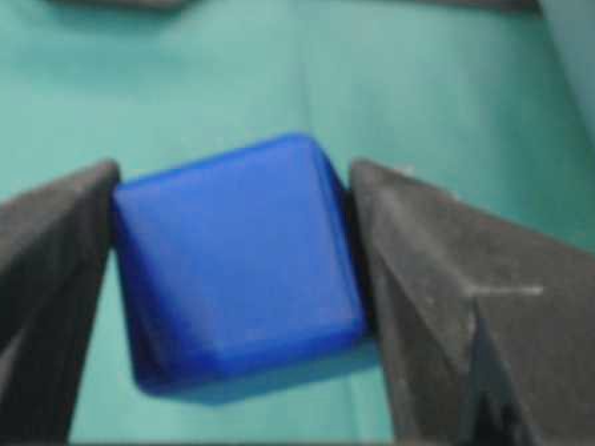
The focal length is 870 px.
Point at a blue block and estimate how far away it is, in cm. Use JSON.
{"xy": [238, 262], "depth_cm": 13.5}
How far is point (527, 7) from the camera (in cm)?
63.0
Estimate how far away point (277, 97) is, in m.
0.537
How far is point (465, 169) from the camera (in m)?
0.528
